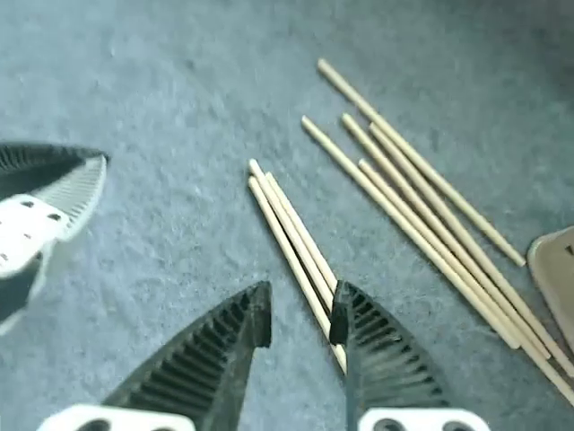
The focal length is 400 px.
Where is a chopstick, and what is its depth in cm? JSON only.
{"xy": [339, 83], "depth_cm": 28.9}
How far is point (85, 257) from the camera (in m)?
0.237
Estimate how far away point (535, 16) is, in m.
0.329
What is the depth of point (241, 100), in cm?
28.5
